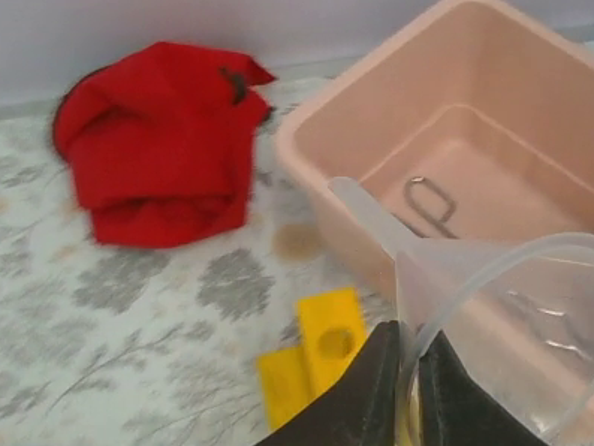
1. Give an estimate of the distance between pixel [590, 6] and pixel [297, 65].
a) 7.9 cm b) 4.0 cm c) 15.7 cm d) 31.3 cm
d) 31.3 cm
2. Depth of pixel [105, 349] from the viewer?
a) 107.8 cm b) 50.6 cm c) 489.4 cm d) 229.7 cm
b) 50.6 cm
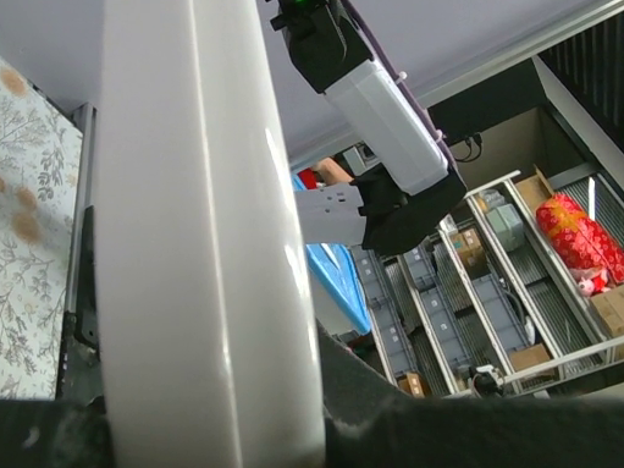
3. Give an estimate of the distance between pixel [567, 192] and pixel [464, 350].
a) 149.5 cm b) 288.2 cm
a) 149.5 cm
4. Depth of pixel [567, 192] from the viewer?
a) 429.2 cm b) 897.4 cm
a) 429.2 cm
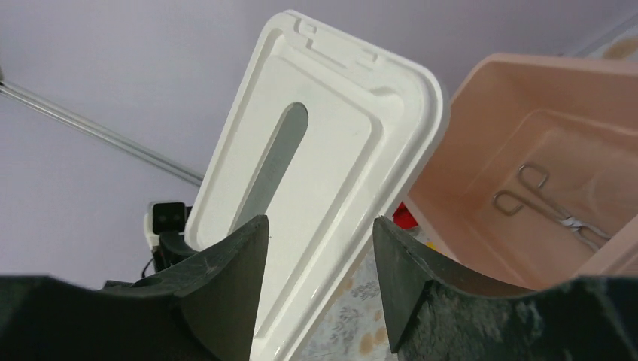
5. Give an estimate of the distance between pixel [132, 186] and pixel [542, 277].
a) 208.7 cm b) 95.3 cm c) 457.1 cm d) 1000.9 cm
b) 95.3 cm
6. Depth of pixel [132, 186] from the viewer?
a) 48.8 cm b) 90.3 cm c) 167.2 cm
b) 90.3 cm
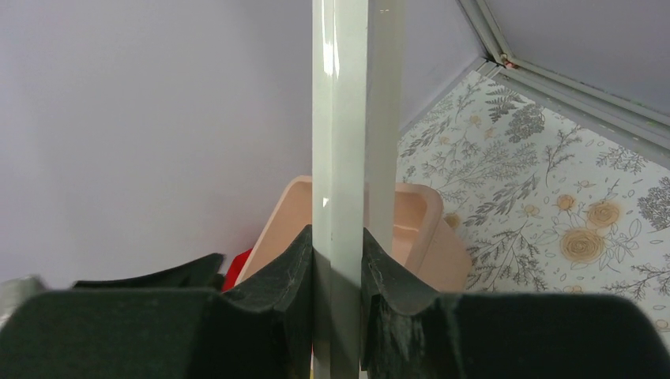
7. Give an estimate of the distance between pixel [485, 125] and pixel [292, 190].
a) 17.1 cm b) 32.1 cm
b) 32.1 cm
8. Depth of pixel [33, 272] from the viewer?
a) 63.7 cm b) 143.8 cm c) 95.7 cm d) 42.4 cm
a) 63.7 cm
